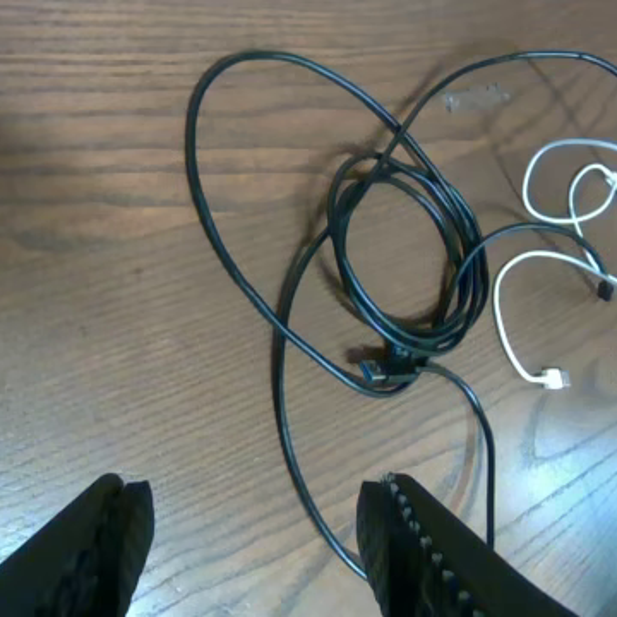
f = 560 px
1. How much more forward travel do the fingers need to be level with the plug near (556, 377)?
11.2 inches.
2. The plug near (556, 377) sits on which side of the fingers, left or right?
Right.
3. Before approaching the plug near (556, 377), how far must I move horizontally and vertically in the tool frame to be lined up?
8.9 inches to the right and 6.3 inches down.
